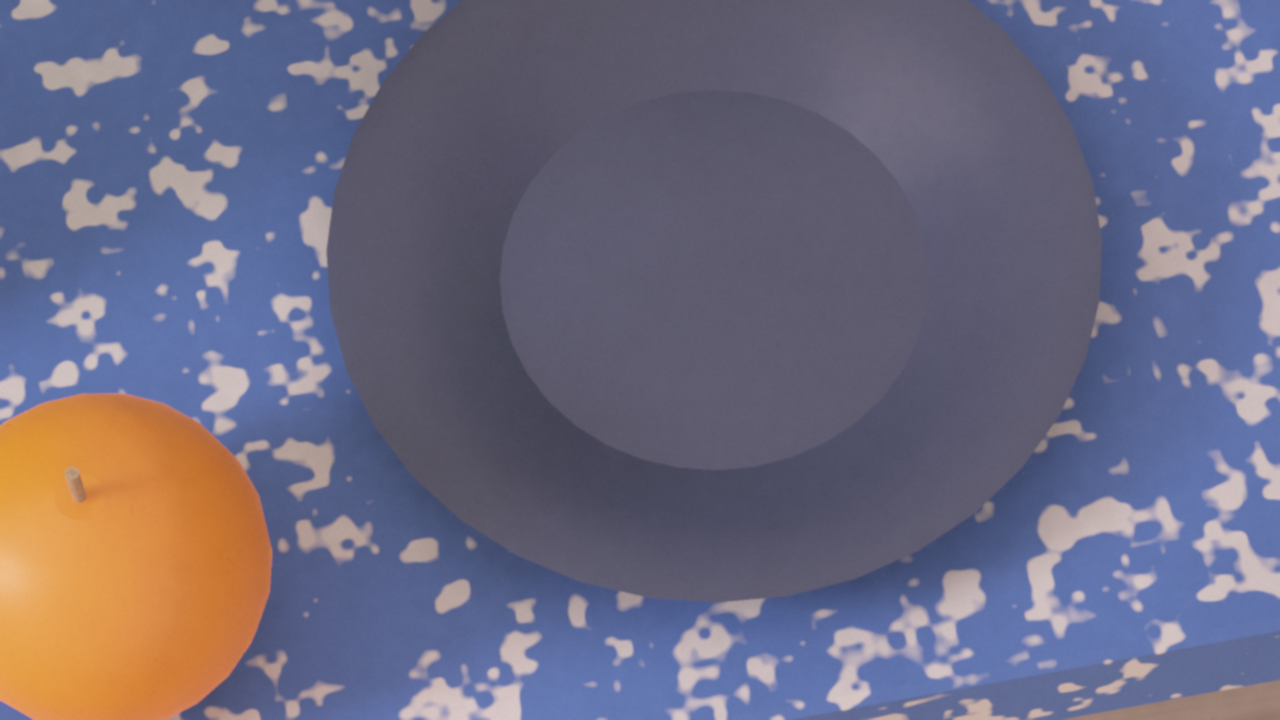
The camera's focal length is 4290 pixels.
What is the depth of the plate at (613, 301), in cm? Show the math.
Real size ≈ 14.8 cm
Endpoints: (330, 301), (1098, 301)
Apparent size = 1098 - 330 = 768 px
Distance = focal length · real size / apparent size = 4290 · 14.8 / 768 = 82.7 cm
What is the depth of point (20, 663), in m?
0.771
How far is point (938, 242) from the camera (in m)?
0.847
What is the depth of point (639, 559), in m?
0.808
